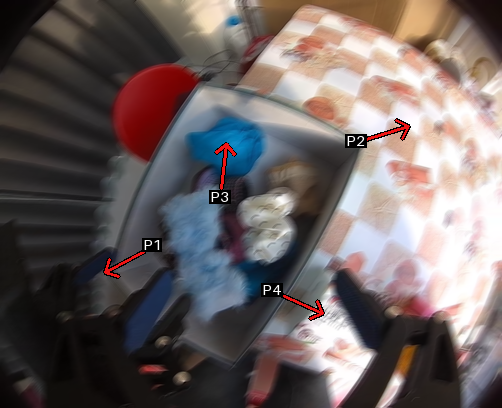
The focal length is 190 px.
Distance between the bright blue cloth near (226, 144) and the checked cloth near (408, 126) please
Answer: About 31.3cm.
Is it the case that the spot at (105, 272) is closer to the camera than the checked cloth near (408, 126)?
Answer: No.
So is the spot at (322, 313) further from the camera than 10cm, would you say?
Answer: Yes.
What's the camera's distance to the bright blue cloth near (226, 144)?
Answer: About 20.9cm.
